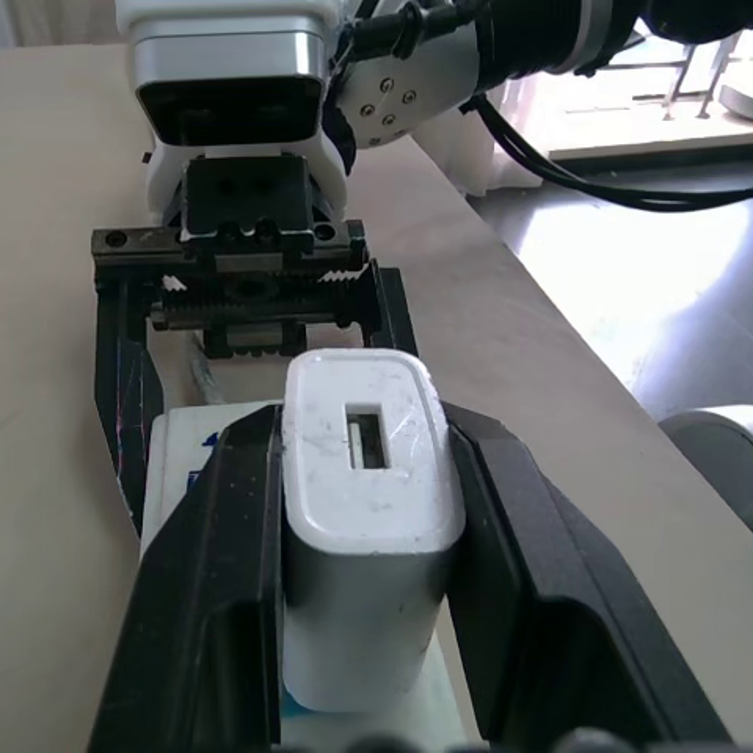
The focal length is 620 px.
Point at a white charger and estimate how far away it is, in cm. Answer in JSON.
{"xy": [360, 543], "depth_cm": 7.1}
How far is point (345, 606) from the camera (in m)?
0.08
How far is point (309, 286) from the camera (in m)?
0.19
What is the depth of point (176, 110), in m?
0.13
